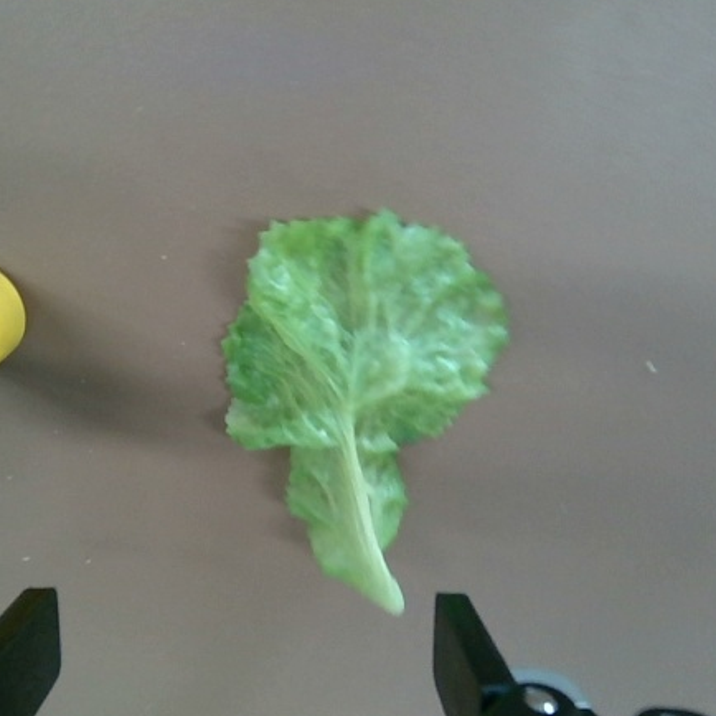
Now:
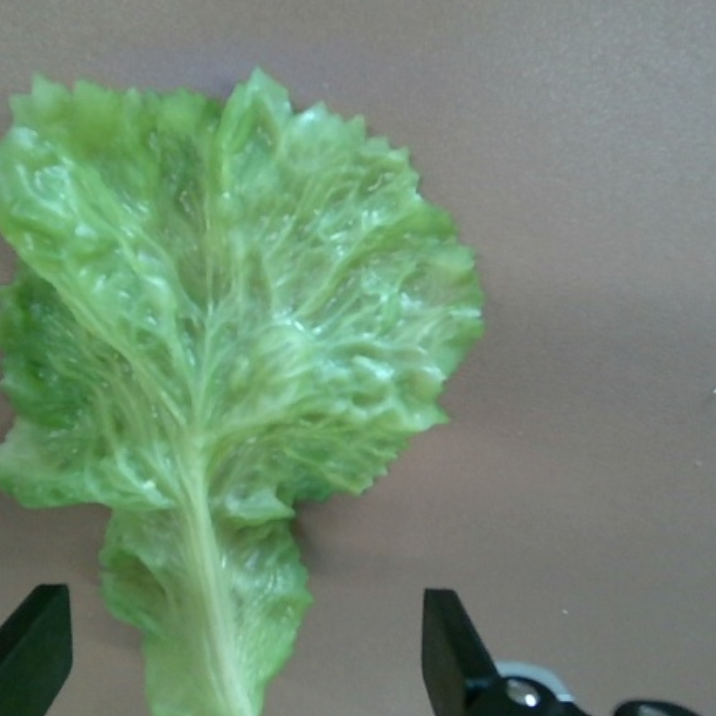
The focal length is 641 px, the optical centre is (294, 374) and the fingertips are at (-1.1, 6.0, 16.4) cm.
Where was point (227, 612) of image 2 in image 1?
[366, 505]
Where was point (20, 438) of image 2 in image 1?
[236, 410]
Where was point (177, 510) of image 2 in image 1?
[337, 447]
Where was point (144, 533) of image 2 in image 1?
[316, 461]
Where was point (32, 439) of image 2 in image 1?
[242, 411]
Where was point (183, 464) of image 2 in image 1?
[342, 420]
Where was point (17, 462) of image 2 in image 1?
[238, 424]
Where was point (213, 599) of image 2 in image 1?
[361, 498]
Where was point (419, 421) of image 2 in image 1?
[473, 392]
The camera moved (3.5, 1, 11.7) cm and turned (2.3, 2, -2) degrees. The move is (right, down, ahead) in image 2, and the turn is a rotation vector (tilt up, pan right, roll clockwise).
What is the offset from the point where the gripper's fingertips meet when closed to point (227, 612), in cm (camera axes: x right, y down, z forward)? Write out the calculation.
Match in image 1: (366, 505)
Lens distortion: small
Without the rotation = (366, 505) rotated by (-2.3, -2, 2) degrees = (339, 534)
Parallax in x = 339 − 227 = 112 px
Pixels from centre = 339 − 294 = 45 px
Depth = (focal length × move right − pixels from centre × move ahead) / parallax = (641 × 3.5 − 45 × 11.7) / 112 = (2243.5 − 526.5) / 112 = 1717 / 112 = 15.3 cm
Right of the camera = (x − centre x) × depth / focal length = (227 − 294) × 15.3 / 641 = -1.6 cm
Down from the camera = (y − centre y) × depth / focal length = (612 − 374) × 15.3 / 641 = 5.7 cm
Offset = (right, down, depth) − fingertips = (-1.6, 5.7, 15.3) − (-1.1, 6.0, 16.4) = (-0.5, -0.3, -1.1) cm
Between the fingers? yes
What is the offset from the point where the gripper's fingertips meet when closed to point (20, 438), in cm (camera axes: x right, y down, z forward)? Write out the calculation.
Match in image 1: (236, 410)
Lens distortion: small
Without the rotation = (236, 410) rotated by (-2.3, -2, 2) degrees = (211, 434)
Parallax in x = 211 − 20 = 191 px
Pixels from centre = 211 − 294 = -83 px
Depth = (focal length × move right − pixels from centre × move ahead) / parallax = (641 × 3.5 − (-83) × 11.7) / 191 = (2243.5 − (-971.1)) / 191 = 3214.6 / 191 = 16.8 cm
Right of the camera = (x − centre x) × depth / focal length = (20 − 294) × 16.8 / 641 = -7.2 cm
Down from the camera = (y − centre y) × depth / focal length = (438 − 374) × 16.8 / 641 = 1.7 cm
Offset = (right, down, depth) − fingertips = (-7.2, 1.7, 16.8) − (-1.1, 6.0, 16.4) = (-6.1, -4.3, 0.4) cm
Between the fingers? no
